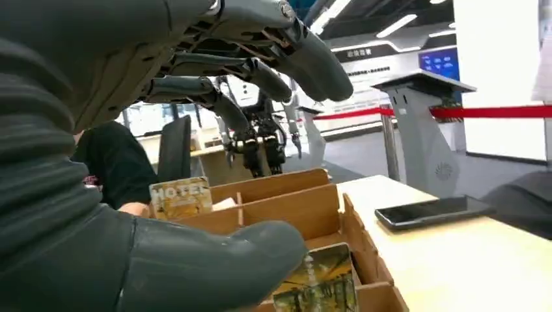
What's the camera depth reading for the point at (x=189, y=197)? A rough figure will do. about 28 centimeters
Taking depth into account, what's the distance between the point at (x=211, y=218) and the point at (x=189, y=197)? A rough figure will do. about 3 centimeters
How far off is the point at (x=211, y=218) from whoever took this picture? A rough figure will do. about 28 centimeters
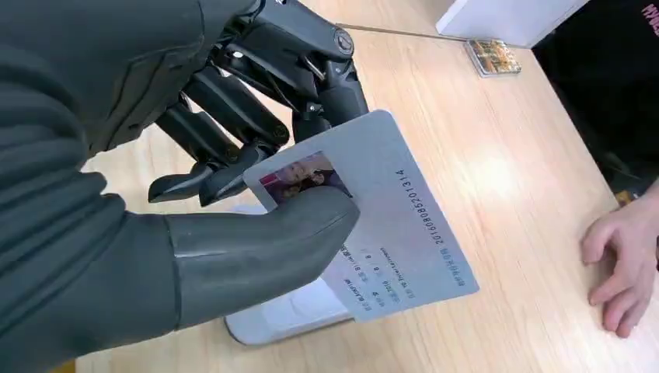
What's the camera depth reading for the point at (x=144, y=206)? A rough figure will do. about 21 centimeters
Taking depth into account, what's the distance between the point at (x=599, y=284) and the point at (x=144, y=206)? A rough figure will do. about 48 centimeters
How far off is the point at (x=623, y=240) from whoever took this picture? A rough figure will do. about 40 centimeters
